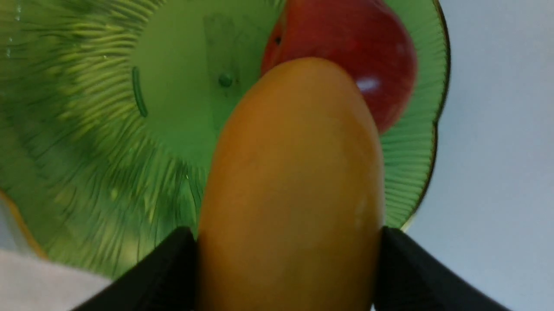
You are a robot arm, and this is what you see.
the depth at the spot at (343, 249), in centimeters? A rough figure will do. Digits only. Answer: 10
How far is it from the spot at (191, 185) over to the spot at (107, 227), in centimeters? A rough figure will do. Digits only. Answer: 5
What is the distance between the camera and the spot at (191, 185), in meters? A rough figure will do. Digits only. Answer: 0.22
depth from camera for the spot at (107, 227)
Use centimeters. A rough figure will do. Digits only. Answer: 20
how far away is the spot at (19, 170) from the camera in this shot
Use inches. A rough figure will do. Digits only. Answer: 7
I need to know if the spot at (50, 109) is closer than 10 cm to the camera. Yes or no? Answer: no
